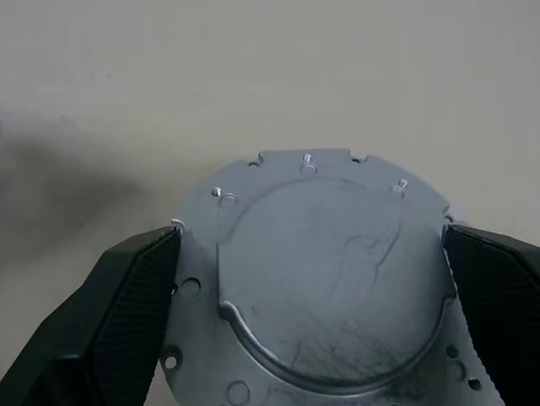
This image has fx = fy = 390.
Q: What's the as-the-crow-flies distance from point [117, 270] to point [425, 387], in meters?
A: About 0.066 m.
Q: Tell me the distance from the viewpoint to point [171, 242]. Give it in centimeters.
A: About 9.1 cm.
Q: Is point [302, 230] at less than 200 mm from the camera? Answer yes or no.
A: Yes.
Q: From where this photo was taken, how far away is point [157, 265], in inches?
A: About 3.2 in.
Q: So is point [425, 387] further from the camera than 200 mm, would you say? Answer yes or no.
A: No.
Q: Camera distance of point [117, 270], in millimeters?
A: About 69 mm.
